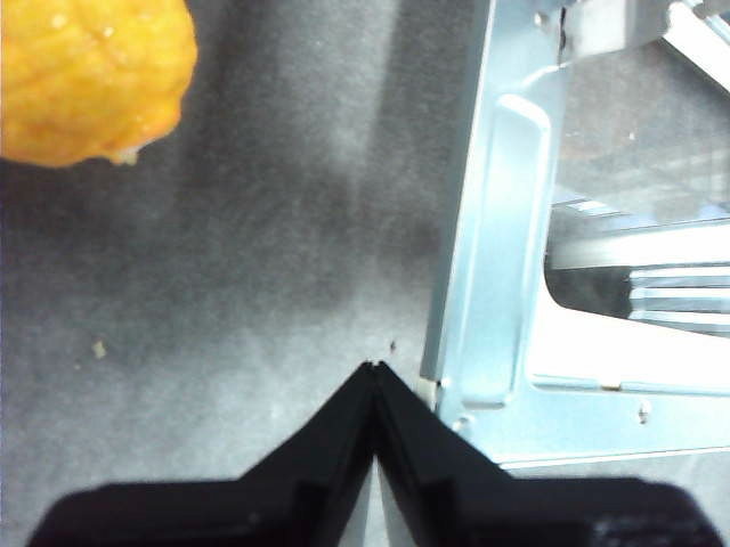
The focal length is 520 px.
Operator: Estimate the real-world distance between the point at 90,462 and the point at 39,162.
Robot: approx. 0.075 m
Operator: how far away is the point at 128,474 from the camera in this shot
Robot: approx. 0.130 m
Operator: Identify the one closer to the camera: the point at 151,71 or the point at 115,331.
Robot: the point at 151,71
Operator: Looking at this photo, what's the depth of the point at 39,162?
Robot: approx. 0.088 m
